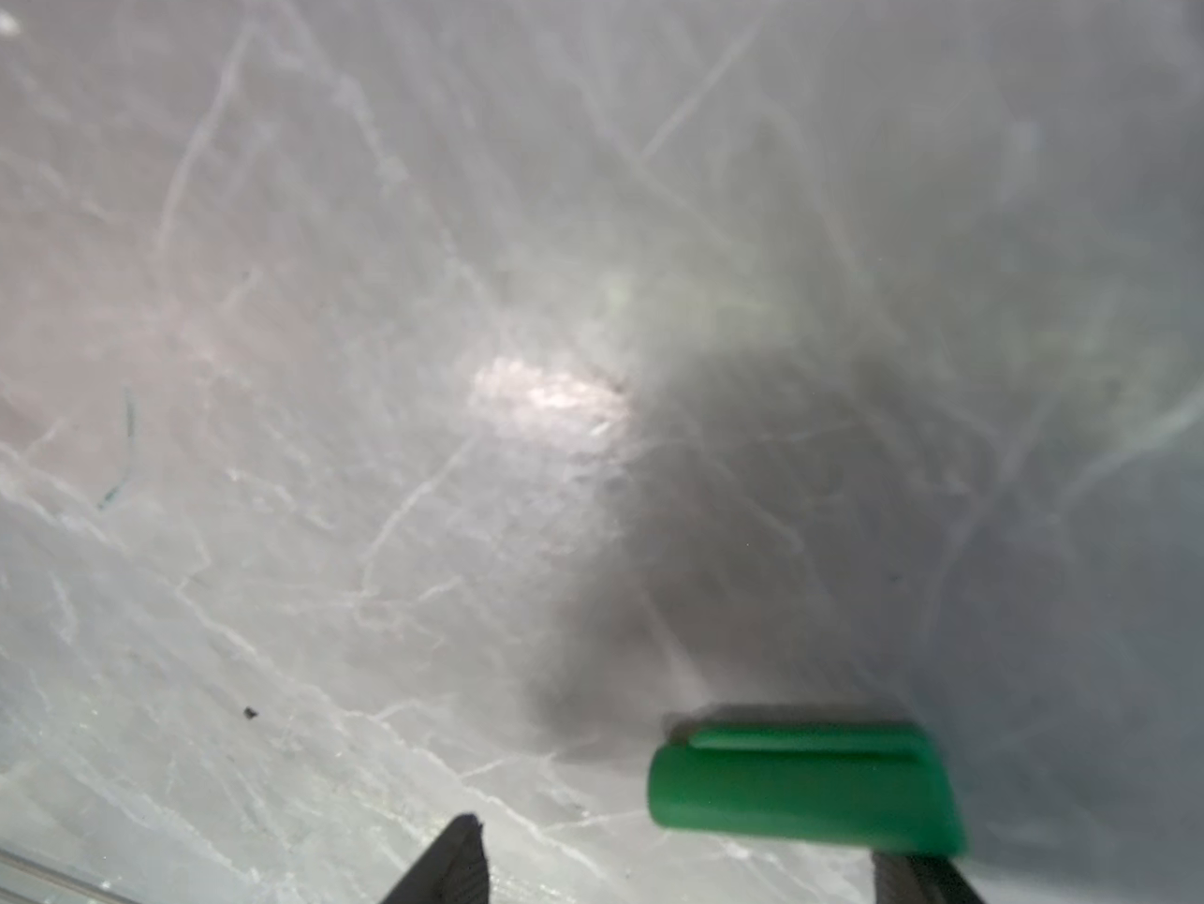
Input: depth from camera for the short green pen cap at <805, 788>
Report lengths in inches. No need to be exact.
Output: About 3 in from the camera.
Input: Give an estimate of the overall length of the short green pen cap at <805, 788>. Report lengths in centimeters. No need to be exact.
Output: Maybe 4 cm.
